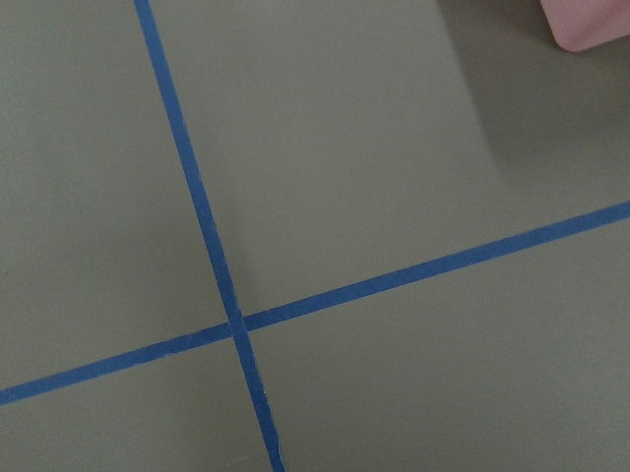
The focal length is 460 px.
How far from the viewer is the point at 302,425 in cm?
29.5

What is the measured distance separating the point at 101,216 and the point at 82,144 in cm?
5.2

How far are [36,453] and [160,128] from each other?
235 mm

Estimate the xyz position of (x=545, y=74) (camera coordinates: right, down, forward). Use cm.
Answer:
(14.7, -10.5, 29.1)

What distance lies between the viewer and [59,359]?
0.308 m

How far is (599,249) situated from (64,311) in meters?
0.350

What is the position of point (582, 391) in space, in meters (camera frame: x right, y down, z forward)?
(0.166, 0.095, 0.283)

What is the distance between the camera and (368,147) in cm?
29.7

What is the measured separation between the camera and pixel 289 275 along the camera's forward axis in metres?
0.298

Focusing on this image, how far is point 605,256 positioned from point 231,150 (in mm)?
247

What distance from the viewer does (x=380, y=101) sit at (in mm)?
298

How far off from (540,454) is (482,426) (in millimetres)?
39

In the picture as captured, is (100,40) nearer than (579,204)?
No

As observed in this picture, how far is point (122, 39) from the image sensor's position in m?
0.311

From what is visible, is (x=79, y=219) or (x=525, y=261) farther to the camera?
(x=79, y=219)

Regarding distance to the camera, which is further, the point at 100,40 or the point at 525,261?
the point at 100,40

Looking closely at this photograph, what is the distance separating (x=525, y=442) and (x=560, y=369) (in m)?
0.051

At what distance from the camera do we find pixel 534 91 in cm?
29.1

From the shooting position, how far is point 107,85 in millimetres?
311

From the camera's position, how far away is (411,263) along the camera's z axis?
0.293 m

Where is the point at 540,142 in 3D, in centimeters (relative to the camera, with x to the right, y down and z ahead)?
(14.3, -6.1, 29.0)
